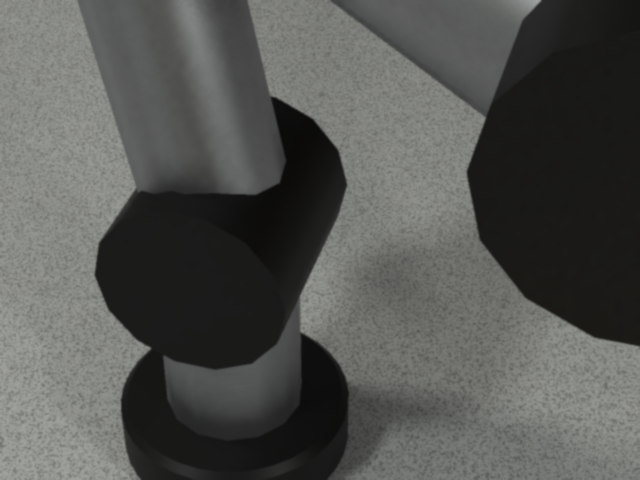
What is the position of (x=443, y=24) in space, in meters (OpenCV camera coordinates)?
(0.035, -0.060, 0.387)

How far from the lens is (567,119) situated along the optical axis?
13.03 inches

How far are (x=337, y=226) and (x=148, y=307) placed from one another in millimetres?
286

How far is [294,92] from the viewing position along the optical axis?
3.493 feet

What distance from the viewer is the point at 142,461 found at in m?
0.742

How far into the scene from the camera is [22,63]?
43.21 inches

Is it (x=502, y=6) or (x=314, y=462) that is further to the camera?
(x=314, y=462)

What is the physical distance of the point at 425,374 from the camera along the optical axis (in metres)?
0.826

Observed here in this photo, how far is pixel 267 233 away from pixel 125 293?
0.080 meters

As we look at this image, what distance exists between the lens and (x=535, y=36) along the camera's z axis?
0.344m

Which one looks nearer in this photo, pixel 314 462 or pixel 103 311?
pixel 314 462

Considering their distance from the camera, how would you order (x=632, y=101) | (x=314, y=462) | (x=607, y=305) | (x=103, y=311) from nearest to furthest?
(x=632, y=101) → (x=607, y=305) → (x=314, y=462) → (x=103, y=311)

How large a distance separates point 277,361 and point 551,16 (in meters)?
0.397

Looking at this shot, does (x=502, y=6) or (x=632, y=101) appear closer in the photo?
(x=632, y=101)

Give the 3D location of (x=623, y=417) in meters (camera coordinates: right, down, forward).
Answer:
(0.175, 0.102, 0.799)

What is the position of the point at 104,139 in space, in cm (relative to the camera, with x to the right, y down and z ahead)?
(-15.8, -7.4, 101.6)

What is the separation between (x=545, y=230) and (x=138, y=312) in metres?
0.354

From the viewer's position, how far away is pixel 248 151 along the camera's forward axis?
0.636m

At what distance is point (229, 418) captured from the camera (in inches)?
28.63

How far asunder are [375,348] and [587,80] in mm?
531

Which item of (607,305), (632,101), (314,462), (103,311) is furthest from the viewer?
(103,311)

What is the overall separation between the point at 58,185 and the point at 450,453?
0.359 m

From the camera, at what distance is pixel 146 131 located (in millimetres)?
623
